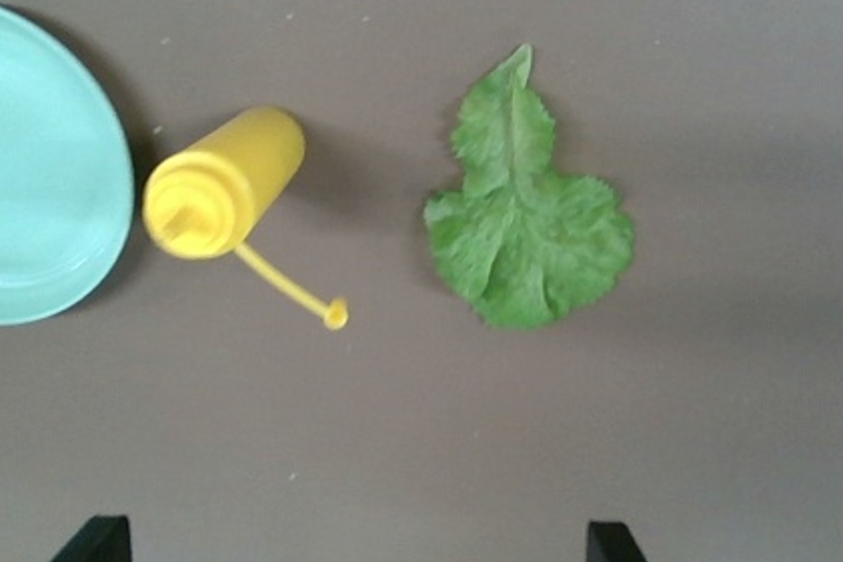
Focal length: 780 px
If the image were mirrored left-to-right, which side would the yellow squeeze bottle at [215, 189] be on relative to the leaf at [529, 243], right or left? right
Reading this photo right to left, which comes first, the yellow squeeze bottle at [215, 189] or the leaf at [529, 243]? the leaf
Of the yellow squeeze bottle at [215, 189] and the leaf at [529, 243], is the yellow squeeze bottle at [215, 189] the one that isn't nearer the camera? no
